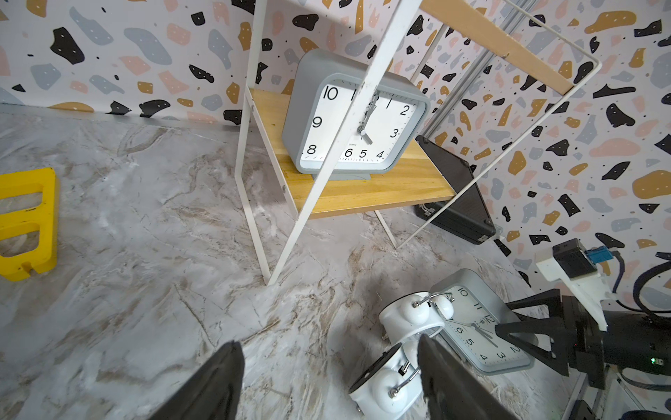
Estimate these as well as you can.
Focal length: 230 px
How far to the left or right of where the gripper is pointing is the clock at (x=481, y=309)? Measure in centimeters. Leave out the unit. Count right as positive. +22.5
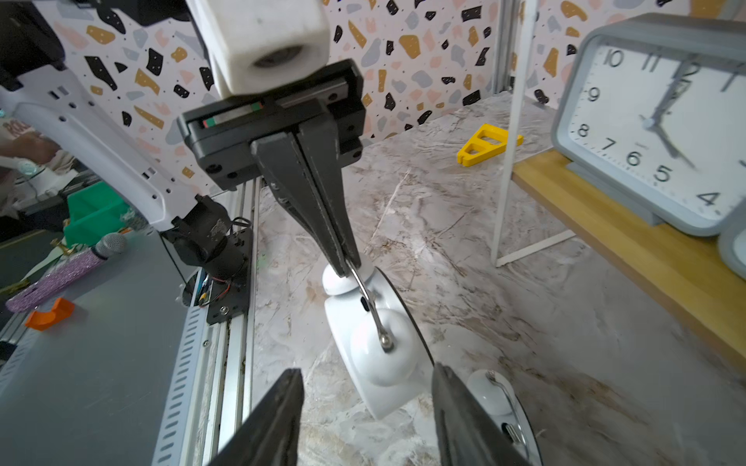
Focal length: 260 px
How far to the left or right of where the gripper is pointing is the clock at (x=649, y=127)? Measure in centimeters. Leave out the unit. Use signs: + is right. +20.7
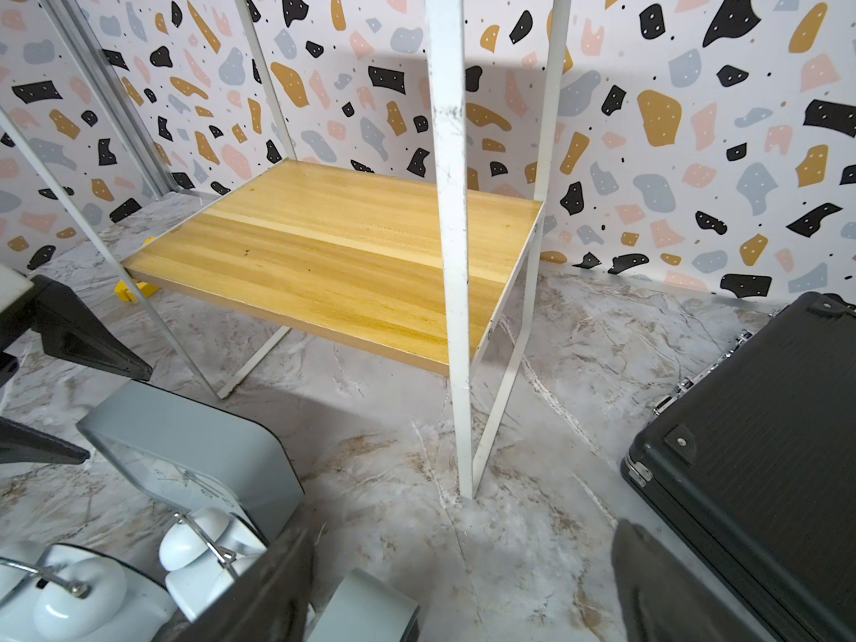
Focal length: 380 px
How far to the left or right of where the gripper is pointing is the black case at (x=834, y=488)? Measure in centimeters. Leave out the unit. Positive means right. +25.7
